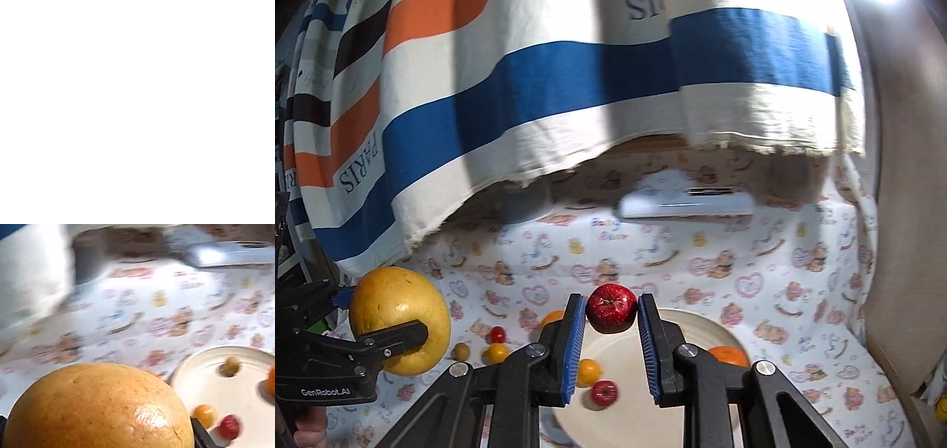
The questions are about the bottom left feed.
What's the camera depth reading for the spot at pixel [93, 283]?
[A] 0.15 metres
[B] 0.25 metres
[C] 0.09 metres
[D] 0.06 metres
B
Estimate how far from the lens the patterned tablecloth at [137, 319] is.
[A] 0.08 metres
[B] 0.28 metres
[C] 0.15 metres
B
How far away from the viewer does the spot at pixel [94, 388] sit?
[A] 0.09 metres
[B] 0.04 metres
A
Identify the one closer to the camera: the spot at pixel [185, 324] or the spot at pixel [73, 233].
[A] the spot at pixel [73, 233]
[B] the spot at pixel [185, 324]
A
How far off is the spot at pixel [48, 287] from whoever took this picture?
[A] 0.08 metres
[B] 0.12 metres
B
